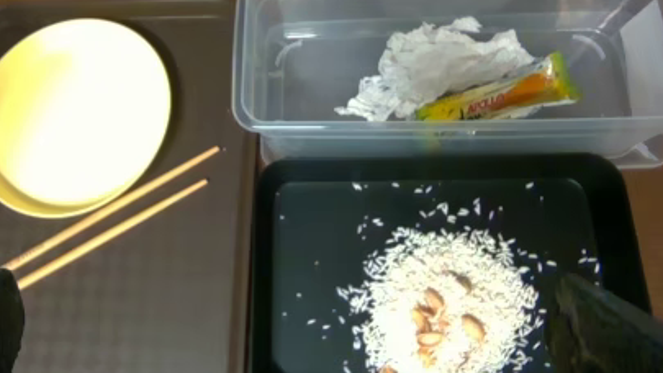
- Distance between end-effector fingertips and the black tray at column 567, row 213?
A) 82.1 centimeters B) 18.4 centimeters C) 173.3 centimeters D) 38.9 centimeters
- D) 38.9 centimeters
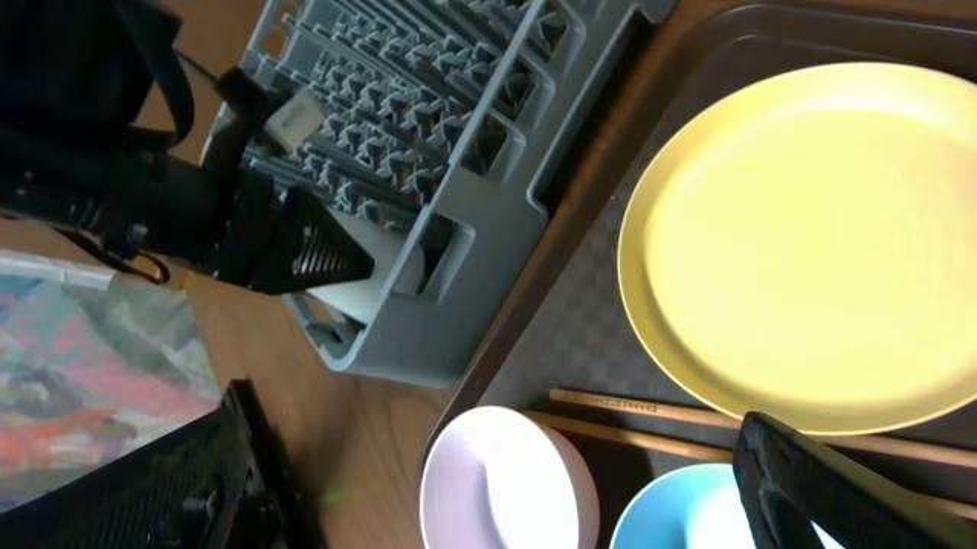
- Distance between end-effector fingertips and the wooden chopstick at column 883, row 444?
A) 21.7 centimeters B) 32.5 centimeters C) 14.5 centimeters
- A) 21.7 centimeters
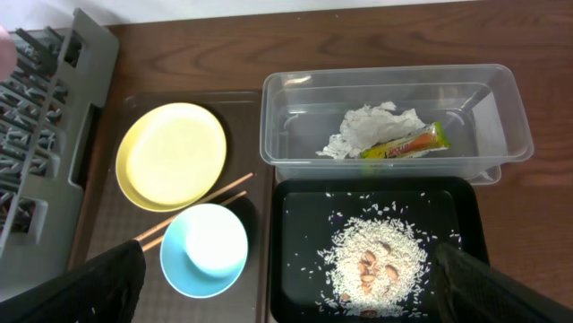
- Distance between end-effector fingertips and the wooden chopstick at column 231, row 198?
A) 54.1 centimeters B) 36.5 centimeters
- B) 36.5 centimeters
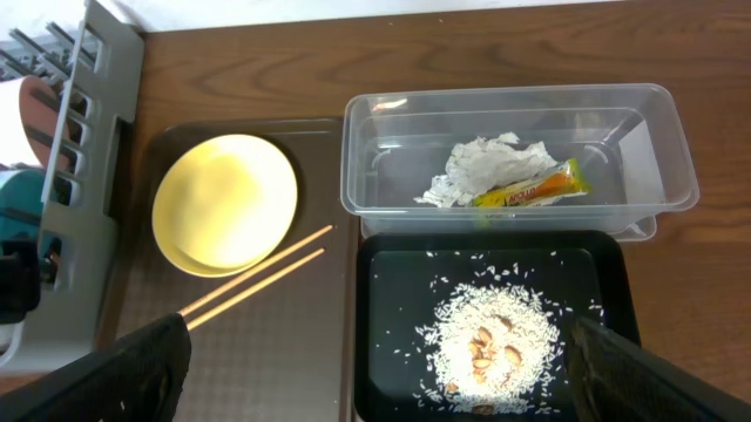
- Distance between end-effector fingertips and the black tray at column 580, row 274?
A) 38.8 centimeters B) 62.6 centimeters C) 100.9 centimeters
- A) 38.8 centimeters
